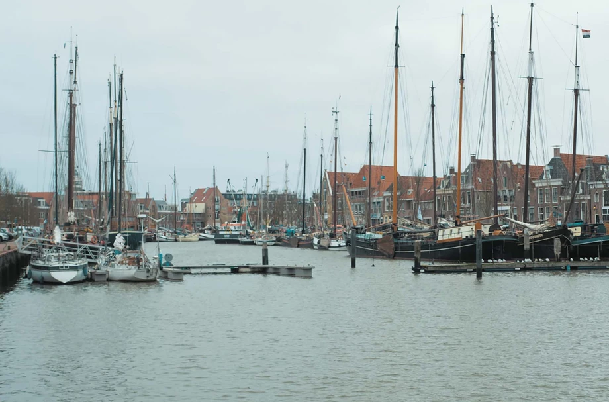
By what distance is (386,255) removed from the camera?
73.6 m

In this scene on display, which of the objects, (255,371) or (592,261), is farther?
(592,261)

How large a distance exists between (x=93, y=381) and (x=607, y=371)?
1486 cm

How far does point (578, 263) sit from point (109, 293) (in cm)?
3185

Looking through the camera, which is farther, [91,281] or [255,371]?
[91,281]

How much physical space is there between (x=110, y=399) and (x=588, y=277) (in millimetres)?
37228

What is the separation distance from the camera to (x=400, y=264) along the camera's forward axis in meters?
65.9

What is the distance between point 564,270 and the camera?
53156mm

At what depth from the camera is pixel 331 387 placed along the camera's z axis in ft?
68.9

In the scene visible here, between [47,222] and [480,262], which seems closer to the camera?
[480,262]

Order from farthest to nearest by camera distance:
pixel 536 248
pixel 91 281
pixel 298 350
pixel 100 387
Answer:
pixel 536 248
pixel 91 281
pixel 298 350
pixel 100 387

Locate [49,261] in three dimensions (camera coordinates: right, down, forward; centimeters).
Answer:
(-1562, 369, 4669)

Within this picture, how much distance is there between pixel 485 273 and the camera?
5262 centimetres

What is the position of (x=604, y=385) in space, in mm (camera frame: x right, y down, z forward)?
(8105, 4979, 20641)

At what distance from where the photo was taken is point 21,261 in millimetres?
63312

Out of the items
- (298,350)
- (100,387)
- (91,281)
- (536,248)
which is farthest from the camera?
(536,248)

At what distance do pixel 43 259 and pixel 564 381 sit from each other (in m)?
35.3

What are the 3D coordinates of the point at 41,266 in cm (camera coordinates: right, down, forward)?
(-1588, 395, 4603)

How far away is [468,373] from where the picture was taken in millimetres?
22344

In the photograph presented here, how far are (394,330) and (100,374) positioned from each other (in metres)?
12.0

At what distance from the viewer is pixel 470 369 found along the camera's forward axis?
22.8 meters

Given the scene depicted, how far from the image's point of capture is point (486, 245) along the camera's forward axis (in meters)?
61.6

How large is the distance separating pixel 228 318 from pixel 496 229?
36.2m
